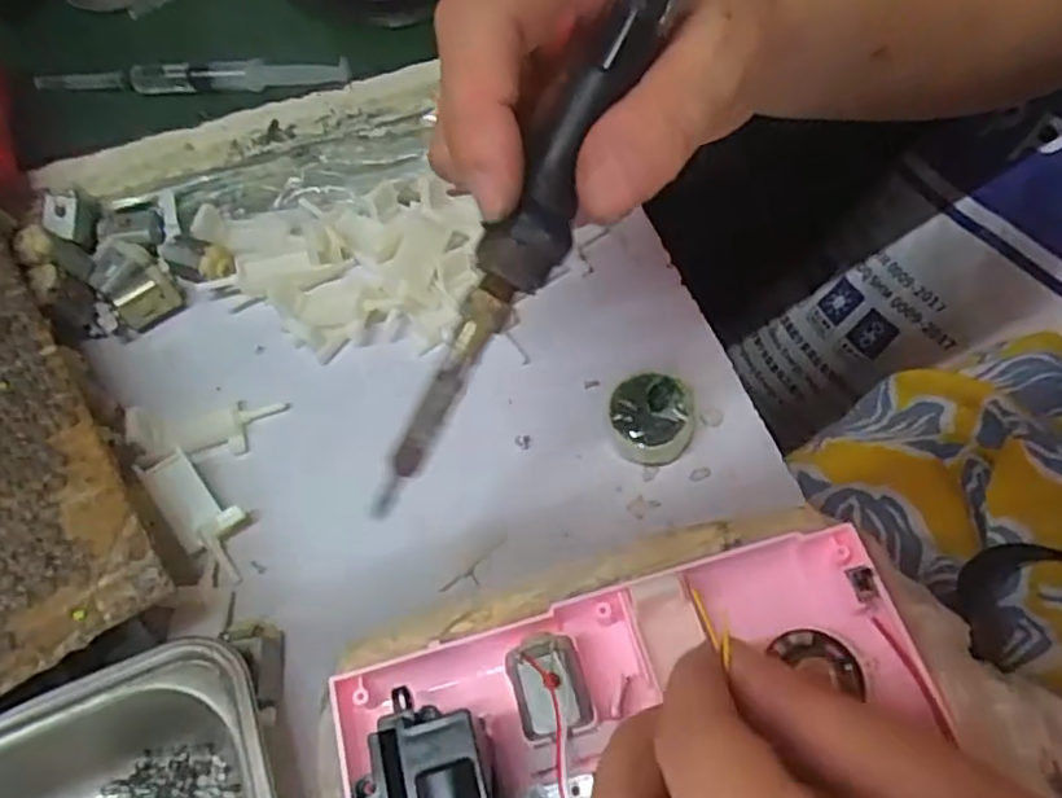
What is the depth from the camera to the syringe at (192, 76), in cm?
41.3
